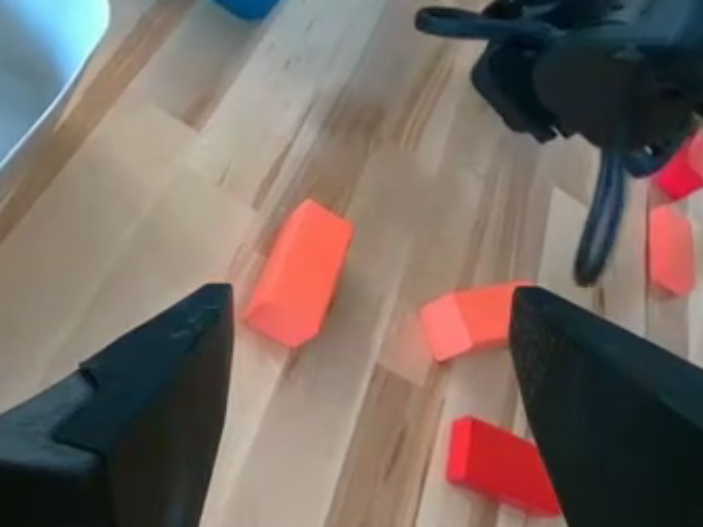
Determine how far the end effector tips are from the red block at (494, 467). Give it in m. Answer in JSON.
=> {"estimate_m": 0.257}
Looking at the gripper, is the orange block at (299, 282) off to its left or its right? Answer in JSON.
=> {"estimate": "left"}
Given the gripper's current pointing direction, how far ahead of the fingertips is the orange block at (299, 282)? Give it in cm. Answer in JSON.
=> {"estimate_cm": 18.2}
